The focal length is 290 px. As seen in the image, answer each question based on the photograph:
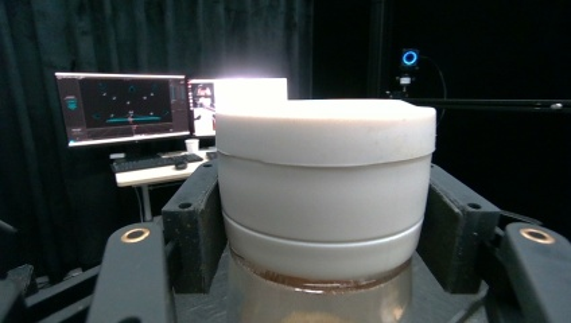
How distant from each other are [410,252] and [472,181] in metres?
1.277

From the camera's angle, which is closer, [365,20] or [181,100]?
[365,20]

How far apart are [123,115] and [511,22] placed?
1728 millimetres

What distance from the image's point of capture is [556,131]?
88.6 cm

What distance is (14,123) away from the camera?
1.448m

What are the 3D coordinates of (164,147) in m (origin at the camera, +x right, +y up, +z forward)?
(-0.737, 0.089, 1.784)

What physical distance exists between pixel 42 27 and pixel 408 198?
1.970 m

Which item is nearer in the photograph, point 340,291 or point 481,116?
point 340,291

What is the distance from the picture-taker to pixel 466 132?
1.136m

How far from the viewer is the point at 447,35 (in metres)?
1.171

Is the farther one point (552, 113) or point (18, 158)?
point (18, 158)

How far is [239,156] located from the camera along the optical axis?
0.217 ft

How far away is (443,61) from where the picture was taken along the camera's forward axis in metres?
1.201

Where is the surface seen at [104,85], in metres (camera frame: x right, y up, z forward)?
(-0.913, 0.385, 1.463)

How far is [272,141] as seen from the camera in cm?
6.0

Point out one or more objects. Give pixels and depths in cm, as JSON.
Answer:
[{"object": "desk", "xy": [159, 175], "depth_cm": 139.5}]

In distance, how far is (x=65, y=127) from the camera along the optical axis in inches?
55.31

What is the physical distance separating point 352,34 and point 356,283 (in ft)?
5.325
